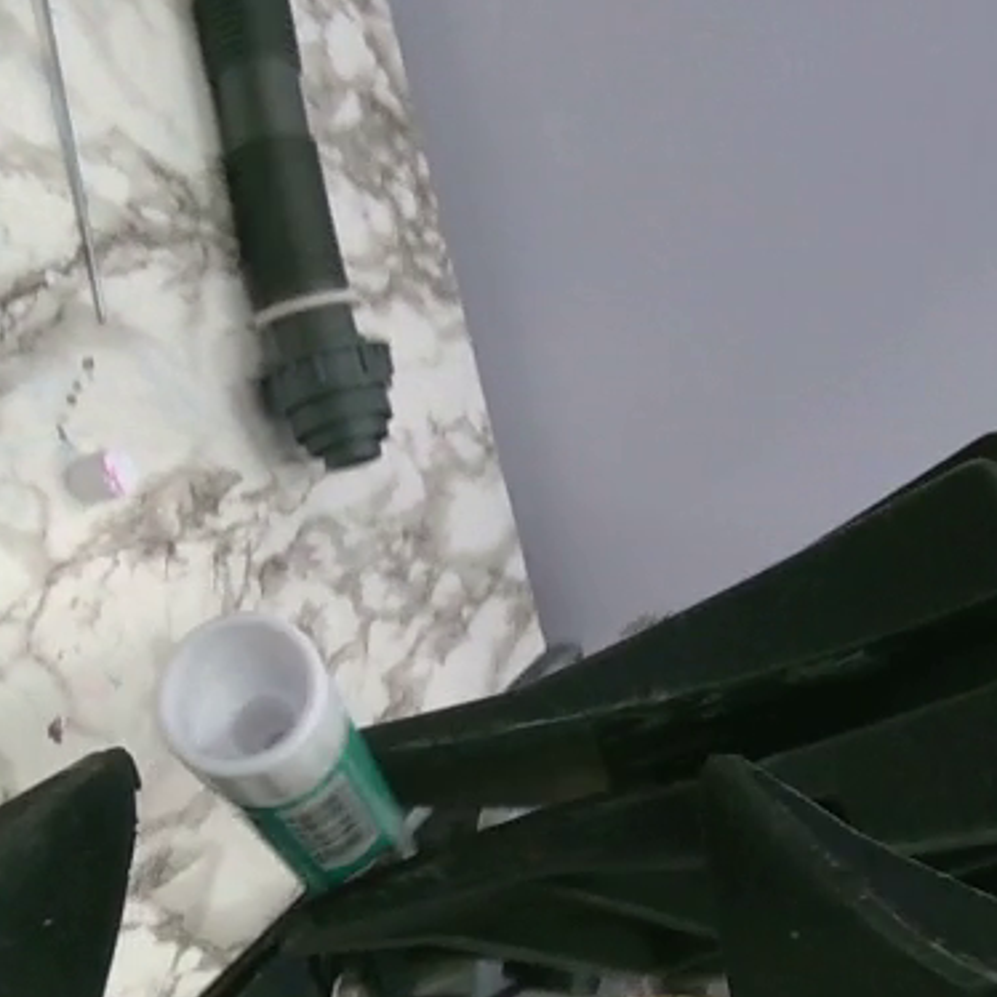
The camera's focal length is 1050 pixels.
the glue stick sideways correction (inches): 0.7 left
